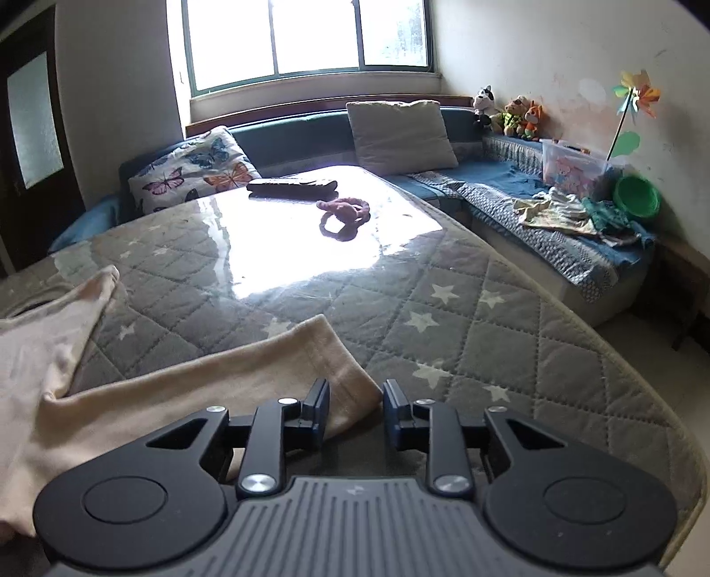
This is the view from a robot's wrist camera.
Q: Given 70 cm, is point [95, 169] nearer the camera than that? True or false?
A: False
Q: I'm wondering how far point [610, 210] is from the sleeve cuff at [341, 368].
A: The sleeve cuff at [341, 368] and point [610, 210] sit about 139.1 cm from each other.
